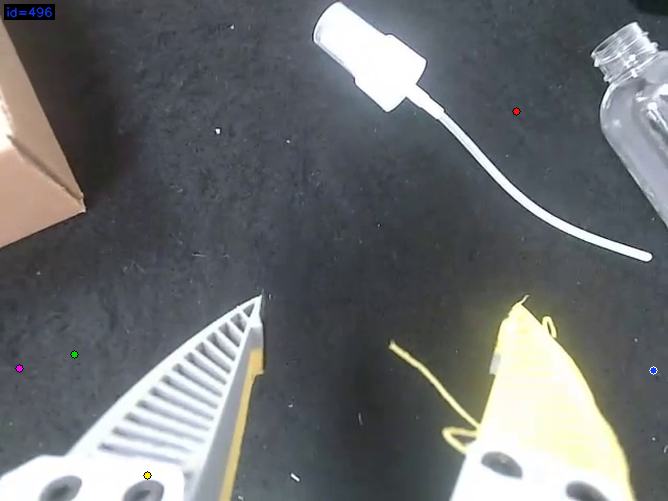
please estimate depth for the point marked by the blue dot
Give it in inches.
6.8 inches

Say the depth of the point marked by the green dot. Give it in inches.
6.3 inches

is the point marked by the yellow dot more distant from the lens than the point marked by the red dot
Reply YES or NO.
NO

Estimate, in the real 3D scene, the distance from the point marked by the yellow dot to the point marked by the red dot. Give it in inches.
7.5 inches

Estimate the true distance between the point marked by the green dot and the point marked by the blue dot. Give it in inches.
8.0 inches

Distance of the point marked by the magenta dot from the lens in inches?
6.2 inches

